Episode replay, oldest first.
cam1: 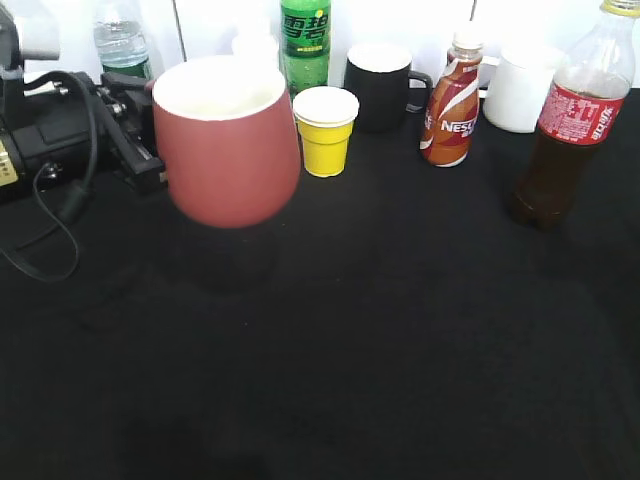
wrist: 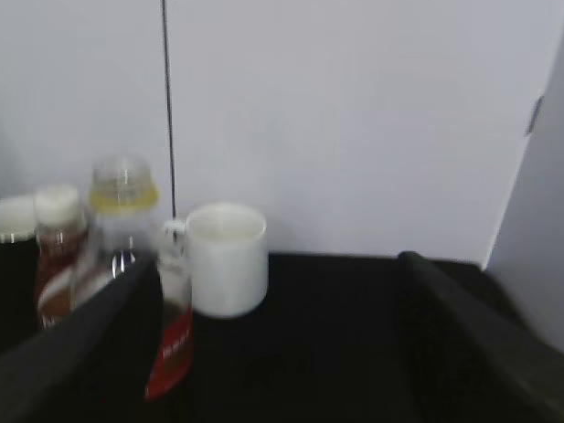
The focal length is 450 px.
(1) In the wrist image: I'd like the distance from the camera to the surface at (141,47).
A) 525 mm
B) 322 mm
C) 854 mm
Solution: A
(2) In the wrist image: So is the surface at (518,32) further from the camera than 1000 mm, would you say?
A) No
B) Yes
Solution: A
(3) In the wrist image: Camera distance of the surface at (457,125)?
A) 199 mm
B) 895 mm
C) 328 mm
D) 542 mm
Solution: D
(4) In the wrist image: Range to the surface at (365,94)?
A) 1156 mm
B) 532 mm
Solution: B
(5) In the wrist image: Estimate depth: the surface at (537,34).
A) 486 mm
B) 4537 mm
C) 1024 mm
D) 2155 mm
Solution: A
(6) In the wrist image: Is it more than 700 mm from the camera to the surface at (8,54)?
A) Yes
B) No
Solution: B
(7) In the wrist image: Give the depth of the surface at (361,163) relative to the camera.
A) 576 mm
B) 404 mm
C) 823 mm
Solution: A
